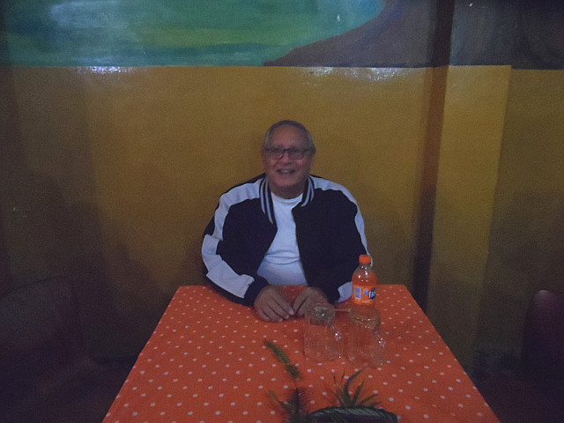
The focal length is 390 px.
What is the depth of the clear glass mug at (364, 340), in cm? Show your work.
Endpoints: (366, 306), (366, 366)
Real span ~ 13.7 cm
Span in the image = 366 - 306 = 60 px
Depth = focal length * real span / span in the image = 390 * 13.7 / 60 = 89.0 cm
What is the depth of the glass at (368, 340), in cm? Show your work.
Endpoints: (367, 306), (364, 366)
Real span ~ 13.6 cm
Span in the image = sqrt((367 - 364)**2 + (366 - 306)**2) = 60 px
Depth = focal length * real span / span in the image = 390 * 13.6 / 60 = 88.4 cm
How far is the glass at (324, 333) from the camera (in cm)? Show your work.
Endpoints: (322, 304), (322, 362)
Real span ~ 13.5 cm
Span in the image = 362 - 304 = 58 px
Depth = focal length * real span / span in the image = 390 * 13.5 / 58 = 90.8 cm
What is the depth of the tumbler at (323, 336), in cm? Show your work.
Endpoints: (323, 304), (323, 362)
Real span ~ 13.5 cm
Span in the image = 362 - 304 = 58 px
Depth = focal length * real span / span in the image = 390 * 13.5 / 58 = 90.8 cm
